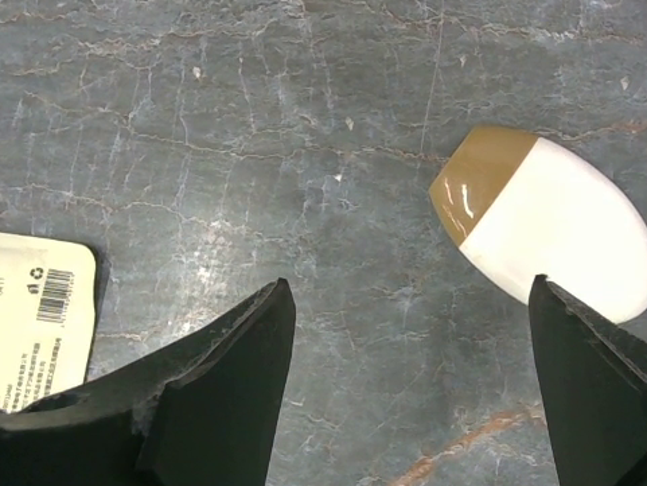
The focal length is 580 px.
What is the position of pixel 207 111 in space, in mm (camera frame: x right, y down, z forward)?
(-50, -59, 268)

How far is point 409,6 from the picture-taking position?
25.6 centimetres

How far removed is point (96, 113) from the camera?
0.905 ft

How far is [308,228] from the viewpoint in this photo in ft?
0.840

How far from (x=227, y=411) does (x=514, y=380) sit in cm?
16.8

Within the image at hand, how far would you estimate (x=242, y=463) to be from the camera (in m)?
0.111

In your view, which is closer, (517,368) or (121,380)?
(121,380)

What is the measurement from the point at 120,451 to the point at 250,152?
205mm

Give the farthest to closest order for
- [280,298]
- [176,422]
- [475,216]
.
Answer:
1. [475,216]
2. [280,298]
3. [176,422]

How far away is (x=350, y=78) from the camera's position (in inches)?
10.16

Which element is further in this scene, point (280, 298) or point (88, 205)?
point (88, 205)

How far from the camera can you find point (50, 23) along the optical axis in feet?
0.928

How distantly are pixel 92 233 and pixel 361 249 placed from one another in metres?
0.118

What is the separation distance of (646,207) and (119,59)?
0.798 feet

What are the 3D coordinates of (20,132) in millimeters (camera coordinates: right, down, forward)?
(-132, -49, 281)

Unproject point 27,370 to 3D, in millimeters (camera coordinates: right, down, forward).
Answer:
(-123, 54, 269)

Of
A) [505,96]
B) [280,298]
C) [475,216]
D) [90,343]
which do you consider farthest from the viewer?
[90,343]

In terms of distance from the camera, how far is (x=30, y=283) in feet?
0.890

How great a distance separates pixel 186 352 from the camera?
10.1 centimetres

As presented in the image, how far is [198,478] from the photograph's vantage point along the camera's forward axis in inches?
3.52

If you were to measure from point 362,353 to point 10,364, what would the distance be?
0.149m

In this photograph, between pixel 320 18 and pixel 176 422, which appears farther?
pixel 320 18

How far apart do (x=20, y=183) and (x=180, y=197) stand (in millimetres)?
72
